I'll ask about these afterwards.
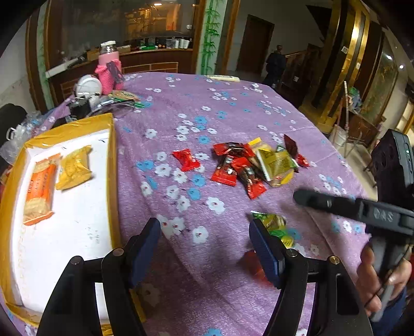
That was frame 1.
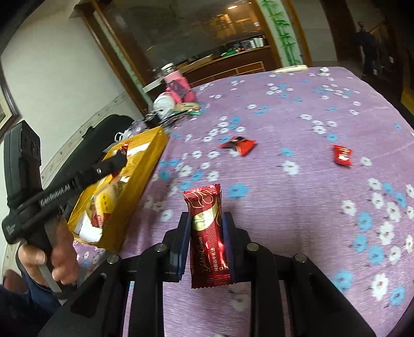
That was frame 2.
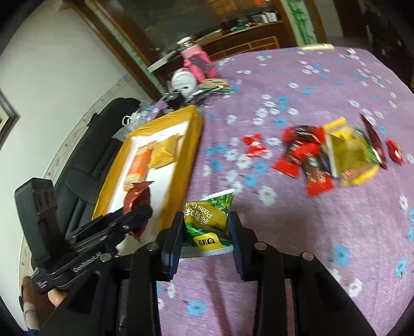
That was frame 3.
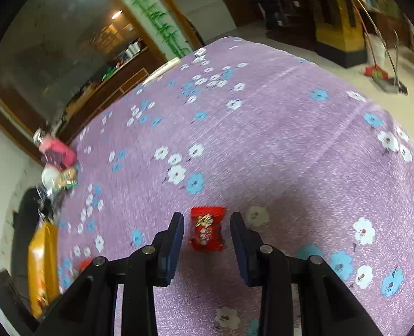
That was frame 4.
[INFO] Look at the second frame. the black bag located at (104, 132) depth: 122.0 cm.
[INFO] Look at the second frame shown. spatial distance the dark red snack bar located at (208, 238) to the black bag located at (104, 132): 153.0 cm.
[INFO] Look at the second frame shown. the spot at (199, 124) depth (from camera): 39.2 cm.
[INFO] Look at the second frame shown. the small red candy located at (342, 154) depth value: 15.0 cm.
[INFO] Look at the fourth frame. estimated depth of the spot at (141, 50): 81.9 cm.
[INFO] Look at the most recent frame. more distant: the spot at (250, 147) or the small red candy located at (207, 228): The spot at (250, 147).
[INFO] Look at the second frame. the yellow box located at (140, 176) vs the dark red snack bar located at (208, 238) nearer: The dark red snack bar.
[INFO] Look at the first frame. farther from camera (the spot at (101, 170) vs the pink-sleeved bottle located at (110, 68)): The pink-sleeved bottle located at (110, 68).
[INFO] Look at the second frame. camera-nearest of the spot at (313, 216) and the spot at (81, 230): The spot at (313, 216).
